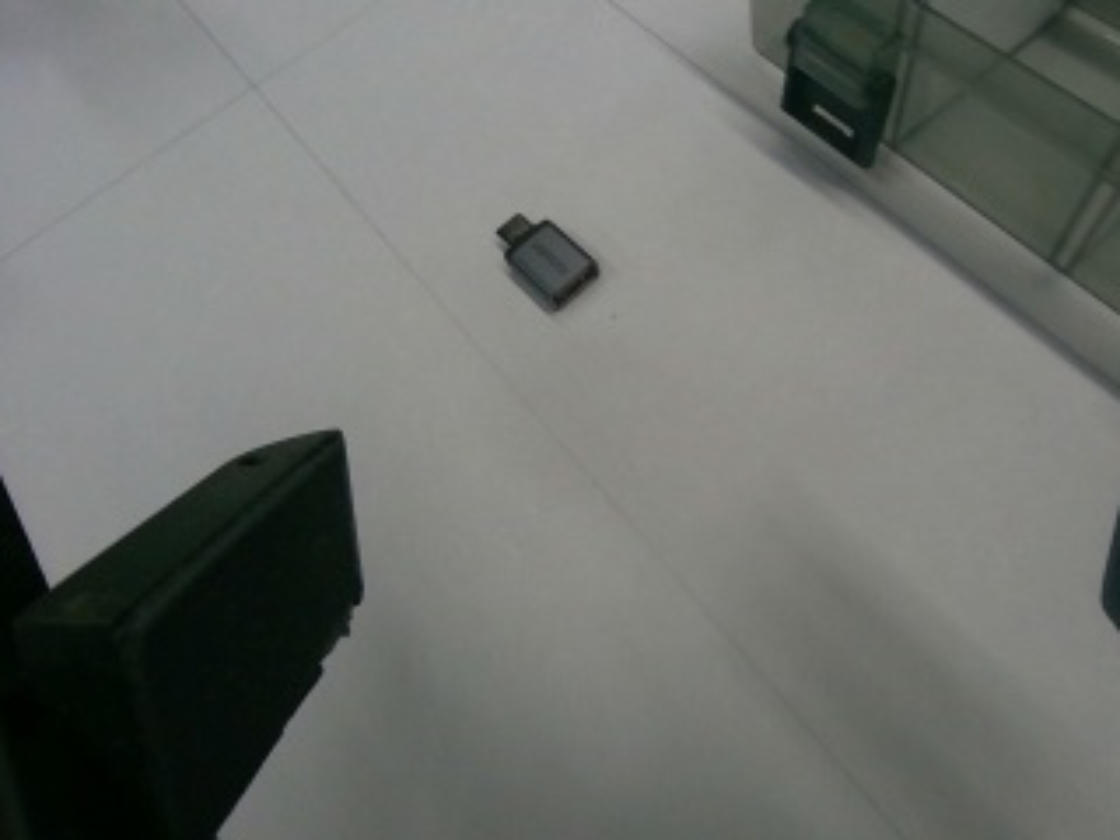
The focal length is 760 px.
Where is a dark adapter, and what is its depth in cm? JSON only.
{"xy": [551, 264], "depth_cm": 17.5}
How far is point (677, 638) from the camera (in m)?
0.15
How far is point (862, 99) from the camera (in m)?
0.16
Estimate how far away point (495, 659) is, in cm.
15.1
